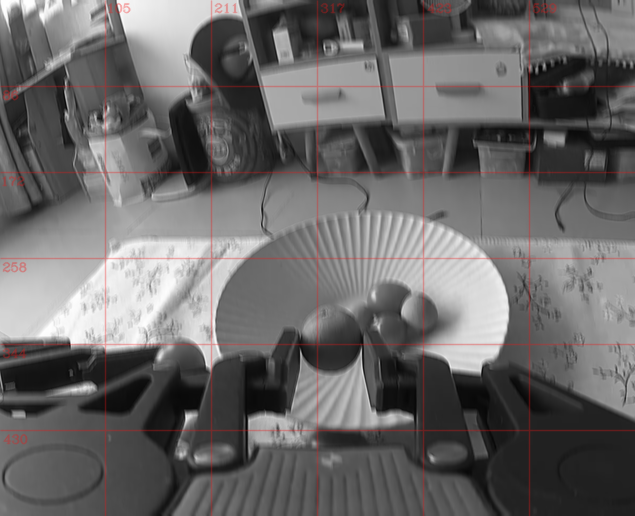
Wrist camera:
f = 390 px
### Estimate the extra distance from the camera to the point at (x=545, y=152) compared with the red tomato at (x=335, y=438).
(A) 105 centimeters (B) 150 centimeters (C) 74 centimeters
C

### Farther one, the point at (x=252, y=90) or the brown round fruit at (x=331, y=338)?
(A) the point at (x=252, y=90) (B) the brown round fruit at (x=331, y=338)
A

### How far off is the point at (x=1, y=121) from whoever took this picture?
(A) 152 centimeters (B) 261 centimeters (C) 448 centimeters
A

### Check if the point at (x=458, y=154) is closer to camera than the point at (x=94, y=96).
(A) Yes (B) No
A

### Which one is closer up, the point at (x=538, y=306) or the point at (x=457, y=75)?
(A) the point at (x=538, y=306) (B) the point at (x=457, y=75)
A

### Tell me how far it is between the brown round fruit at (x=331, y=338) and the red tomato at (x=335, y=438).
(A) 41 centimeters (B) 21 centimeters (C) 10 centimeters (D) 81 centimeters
C

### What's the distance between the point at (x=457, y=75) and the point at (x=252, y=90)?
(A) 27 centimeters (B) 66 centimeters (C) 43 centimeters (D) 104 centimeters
B

